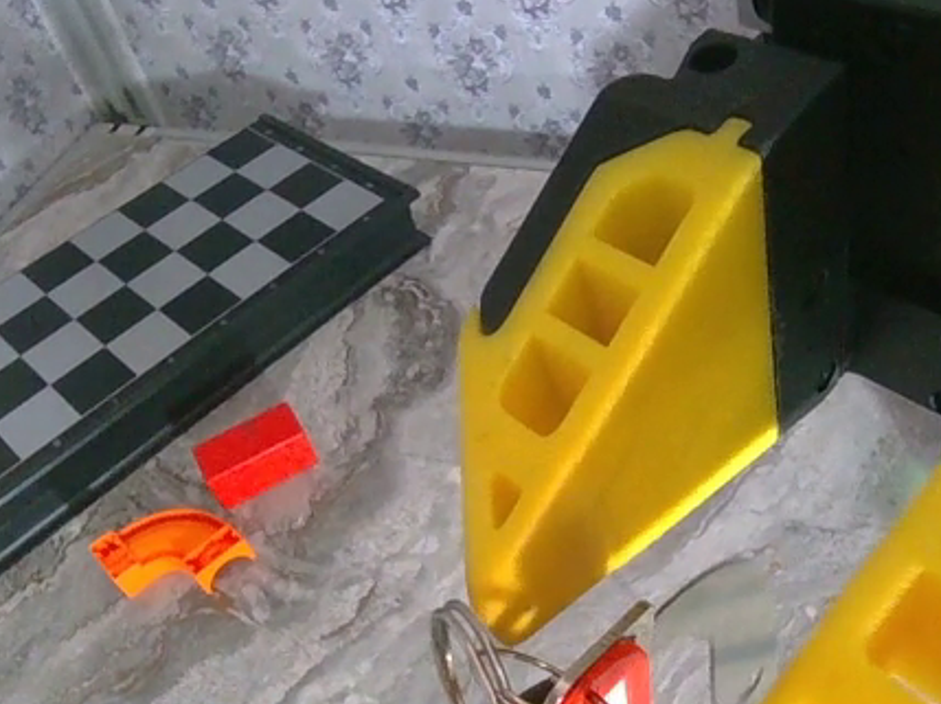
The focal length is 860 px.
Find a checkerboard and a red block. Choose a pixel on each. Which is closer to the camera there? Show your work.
Checkerboard: at (172, 299), depth ≈ 54.6 cm
Red block: at (259, 452), depth ≈ 47.7 cm
Comparison: 47.7 < 54.6
Closer to the camera: red block
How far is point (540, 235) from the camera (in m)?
0.11
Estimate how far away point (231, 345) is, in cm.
53.2
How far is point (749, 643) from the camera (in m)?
0.41
